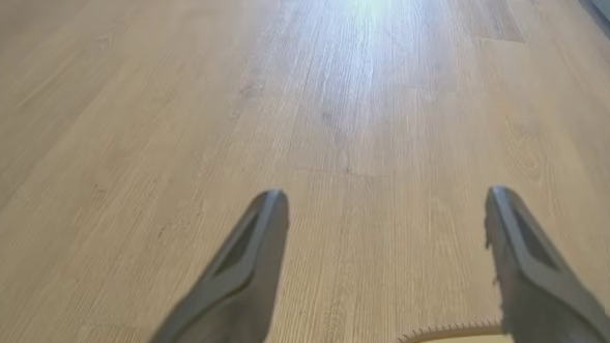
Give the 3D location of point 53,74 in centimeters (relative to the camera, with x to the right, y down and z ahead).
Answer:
(-46.6, -18.5, 103.1)

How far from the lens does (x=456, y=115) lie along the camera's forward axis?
96.1cm

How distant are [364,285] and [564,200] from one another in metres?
0.381

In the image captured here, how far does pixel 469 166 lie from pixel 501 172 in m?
0.056

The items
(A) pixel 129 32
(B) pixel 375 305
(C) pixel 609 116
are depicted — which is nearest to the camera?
(B) pixel 375 305

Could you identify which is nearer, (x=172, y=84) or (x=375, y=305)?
(x=375, y=305)

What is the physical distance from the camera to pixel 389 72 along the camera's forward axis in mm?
1087

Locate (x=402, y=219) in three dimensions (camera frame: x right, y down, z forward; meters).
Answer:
(0.144, 0.072, 0.752)

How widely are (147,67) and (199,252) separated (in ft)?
1.647

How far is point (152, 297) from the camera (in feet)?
2.159

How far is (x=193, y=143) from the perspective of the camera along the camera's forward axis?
0.881 m

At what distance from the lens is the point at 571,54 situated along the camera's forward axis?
1.183 meters

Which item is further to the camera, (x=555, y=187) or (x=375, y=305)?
(x=555, y=187)

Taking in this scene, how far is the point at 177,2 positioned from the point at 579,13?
1.142m

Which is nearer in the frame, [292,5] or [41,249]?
[41,249]

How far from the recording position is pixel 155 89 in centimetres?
99.8

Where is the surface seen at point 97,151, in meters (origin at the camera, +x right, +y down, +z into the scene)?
(-0.320, -0.033, 0.861)

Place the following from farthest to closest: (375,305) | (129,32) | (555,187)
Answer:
1. (129,32)
2. (555,187)
3. (375,305)

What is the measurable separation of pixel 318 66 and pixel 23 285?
0.656 m

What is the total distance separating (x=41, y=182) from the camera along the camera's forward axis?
809mm

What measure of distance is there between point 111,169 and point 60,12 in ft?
1.936

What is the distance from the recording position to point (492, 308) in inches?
24.70

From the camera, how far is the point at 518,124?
0.941m
